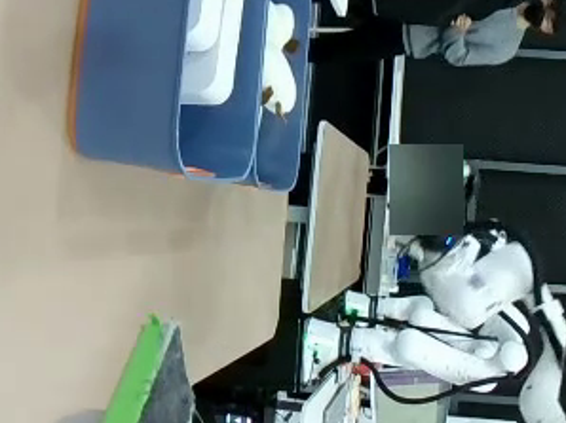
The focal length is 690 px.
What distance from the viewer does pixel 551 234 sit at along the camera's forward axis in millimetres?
4136

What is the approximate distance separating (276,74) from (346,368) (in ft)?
6.007

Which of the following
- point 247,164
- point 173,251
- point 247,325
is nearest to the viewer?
point 247,164

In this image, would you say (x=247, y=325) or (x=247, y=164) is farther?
(x=247, y=325)

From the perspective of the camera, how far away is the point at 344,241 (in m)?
2.552

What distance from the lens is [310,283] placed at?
6.742 ft

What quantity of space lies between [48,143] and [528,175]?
160.45 inches

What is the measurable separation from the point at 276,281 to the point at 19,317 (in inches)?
28.45

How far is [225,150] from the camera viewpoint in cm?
66.0

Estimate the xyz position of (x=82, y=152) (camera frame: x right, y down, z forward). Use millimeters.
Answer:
(-155, -43, 517)

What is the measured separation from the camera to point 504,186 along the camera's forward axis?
13.839 feet

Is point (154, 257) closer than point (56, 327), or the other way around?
point (56, 327)

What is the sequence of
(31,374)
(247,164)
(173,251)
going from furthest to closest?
(173,251)
(247,164)
(31,374)

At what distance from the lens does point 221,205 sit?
2.860 feet

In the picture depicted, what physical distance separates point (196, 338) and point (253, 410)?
5.203ft

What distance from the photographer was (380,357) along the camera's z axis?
2221mm

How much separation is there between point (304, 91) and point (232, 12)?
0.899 feet

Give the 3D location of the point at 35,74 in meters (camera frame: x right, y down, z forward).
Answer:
(-0.175, -0.092, 0.456)

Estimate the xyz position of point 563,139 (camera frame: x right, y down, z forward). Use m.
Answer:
(1.771, -0.439, 4.099)

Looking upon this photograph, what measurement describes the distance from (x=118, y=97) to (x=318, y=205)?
63.05 inches

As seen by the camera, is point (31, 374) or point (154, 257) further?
point (154, 257)

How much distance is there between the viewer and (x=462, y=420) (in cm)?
390.0

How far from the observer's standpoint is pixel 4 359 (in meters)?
0.444
